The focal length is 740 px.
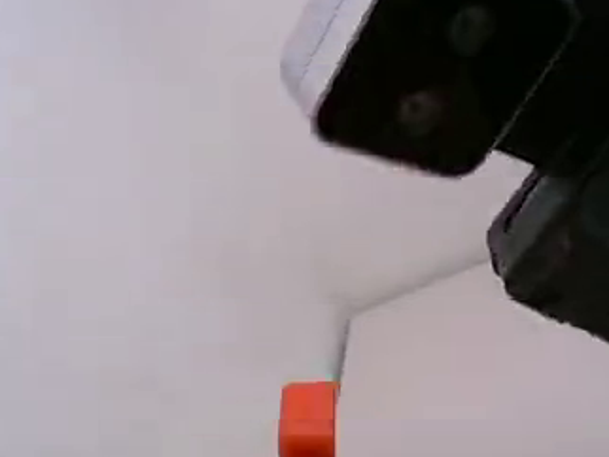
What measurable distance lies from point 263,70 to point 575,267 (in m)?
0.835

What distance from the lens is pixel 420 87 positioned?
0.438 ft

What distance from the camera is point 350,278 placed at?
1068mm

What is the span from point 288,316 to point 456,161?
2.575ft

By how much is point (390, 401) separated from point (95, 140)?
436 mm

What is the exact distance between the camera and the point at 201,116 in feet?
3.117

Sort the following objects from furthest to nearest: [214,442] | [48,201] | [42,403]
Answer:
[214,442] → [48,201] → [42,403]

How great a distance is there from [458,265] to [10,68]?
64.1cm

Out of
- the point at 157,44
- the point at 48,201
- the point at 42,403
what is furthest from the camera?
the point at 157,44

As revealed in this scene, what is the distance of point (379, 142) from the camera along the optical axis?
138mm

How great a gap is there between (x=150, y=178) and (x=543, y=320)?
463 mm

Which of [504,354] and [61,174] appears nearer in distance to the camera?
[61,174]

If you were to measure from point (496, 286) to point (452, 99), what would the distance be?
852mm

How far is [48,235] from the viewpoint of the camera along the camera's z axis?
58.9 cm

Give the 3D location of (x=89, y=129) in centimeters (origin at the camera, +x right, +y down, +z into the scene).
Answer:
(-20.3, -9.4, 70.9)

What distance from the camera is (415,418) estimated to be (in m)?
0.798

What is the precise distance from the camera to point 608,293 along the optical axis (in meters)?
0.162

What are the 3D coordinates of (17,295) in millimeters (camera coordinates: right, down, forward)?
(-204, 48, 531)

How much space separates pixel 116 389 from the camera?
579 millimetres

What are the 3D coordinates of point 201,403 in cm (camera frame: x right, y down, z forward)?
(-9.4, 15.9, 67.2)

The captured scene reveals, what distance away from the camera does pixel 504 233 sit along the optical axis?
0.175 m

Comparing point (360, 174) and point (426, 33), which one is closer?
point (426, 33)

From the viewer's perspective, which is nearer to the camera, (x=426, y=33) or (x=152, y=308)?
(x=426, y=33)
